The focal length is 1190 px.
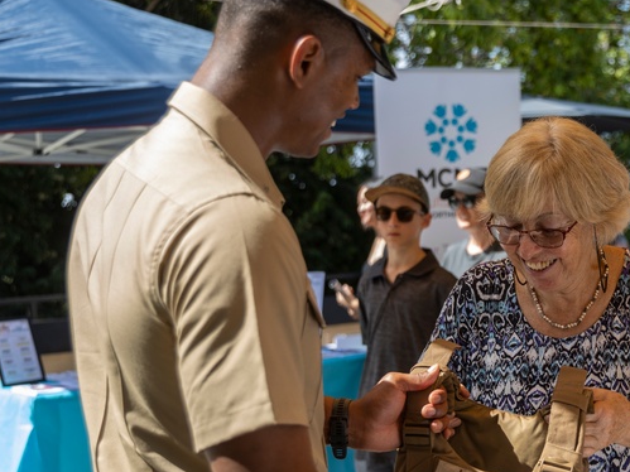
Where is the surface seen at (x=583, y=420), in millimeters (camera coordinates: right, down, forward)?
(376, 259, 1647)

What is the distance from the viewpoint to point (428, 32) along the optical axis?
12.0 meters

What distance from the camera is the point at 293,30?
132cm

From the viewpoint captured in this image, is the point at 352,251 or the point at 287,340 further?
the point at 352,251

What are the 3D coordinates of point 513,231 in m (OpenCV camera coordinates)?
(0.35, -0.01, 2.11)

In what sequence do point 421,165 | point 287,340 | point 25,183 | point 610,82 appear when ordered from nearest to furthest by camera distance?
point 287,340 < point 421,165 < point 25,183 < point 610,82

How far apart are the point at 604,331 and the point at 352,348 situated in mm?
4753

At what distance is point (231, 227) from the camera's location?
1.18 m

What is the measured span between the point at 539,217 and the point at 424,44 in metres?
10.4

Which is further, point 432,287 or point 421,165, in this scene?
point 421,165

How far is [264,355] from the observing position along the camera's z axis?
1152mm

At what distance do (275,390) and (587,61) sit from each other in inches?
501

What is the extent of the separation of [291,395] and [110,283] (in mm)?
244

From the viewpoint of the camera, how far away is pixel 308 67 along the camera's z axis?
1331 millimetres

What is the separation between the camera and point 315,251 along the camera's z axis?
14.7 m

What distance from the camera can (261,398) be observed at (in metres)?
1.14

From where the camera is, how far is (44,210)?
14.1 m

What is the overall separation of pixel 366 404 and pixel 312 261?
12.6m

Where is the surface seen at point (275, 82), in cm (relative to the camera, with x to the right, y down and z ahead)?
(-4, -17, 133)

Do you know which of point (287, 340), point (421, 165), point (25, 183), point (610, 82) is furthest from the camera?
point (610, 82)

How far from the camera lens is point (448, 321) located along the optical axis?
2.22m

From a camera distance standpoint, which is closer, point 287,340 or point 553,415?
point 287,340

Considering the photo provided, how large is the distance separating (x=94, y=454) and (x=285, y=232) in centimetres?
38
